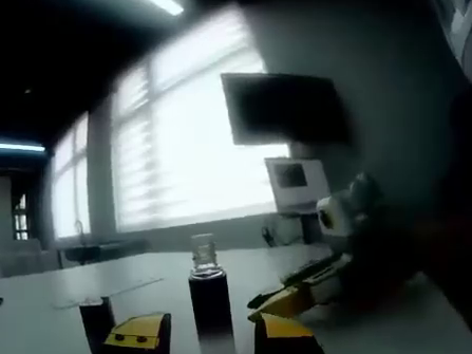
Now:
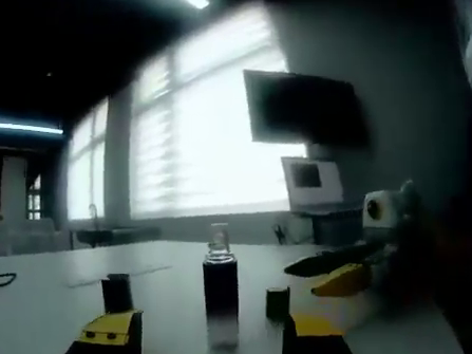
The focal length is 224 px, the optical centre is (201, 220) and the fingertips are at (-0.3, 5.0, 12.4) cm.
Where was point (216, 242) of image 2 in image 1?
[202, 255]
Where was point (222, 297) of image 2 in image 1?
[212, 314]
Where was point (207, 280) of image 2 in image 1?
[194, 298]
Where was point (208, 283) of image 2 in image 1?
[196, 301]
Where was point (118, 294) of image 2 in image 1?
[100, 318]
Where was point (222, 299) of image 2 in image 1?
[212, 317]
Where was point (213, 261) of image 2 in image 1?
[200, 277]
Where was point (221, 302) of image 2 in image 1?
[212, 320]
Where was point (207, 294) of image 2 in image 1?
[196, 312]
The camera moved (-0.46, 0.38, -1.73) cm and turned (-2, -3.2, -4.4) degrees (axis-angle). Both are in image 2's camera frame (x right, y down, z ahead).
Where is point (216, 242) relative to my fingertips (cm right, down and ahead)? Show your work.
In image 1: (202, 255)
Lens distortion: small
Corrected for the turn = (202, 255) rotated by (2, 3.2, 4.4) degrees = (212, 248)
Parallax in y = 248 - 242 = 6 px, too small to triangulate
Depth by eye ≈ 19.9 cm
Right of the camera = (x - centre x) · depth / focal length = (216 - 201) · 19.9 / 224 = 1.3 cm
Down from the camera = (y - centre y) · depth / focal length = (242 - 220) · 19.9 / 224 = 2.0 cm
From the fingertips = (right, down, depth) - fingertips = (1.3, 2.0, 19.9) - (-0.3, 5.0, 12.4) = (1.6, -3.0, 7.5) cm
Would the fingertips close on that exact spot? no
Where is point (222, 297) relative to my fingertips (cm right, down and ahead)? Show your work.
In image 1: (212, 314)
Lens distortion: too large to triangulate
Depth by eye ≈ 19.0 cm
Right of the camera ≈ 1.9 cm
Down from the camera ≈ 6.8 cm
From the fingertips = (right, down, depth) - fingertips = (1.9, 6.8, 19.0) - (-0.3, 5.0, 12.4) = (2.2, 1.8, 6.6) cm
Would the fingertips close on that exact spot? no
